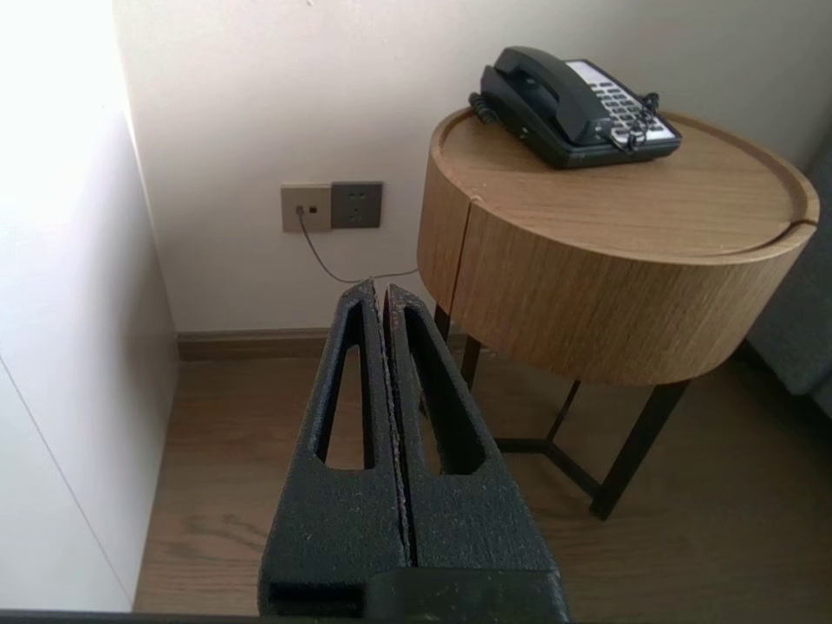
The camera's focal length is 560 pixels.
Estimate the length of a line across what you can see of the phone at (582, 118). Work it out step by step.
Actual span: about 23.7 cm
Endpoints: (483, 70), (658, 156)
Span in the image = sqrt((658 - 483)^2 + (156 - 70)^2) = 195 px
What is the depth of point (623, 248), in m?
0.503
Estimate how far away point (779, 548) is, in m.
0.906
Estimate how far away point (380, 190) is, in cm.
97.4
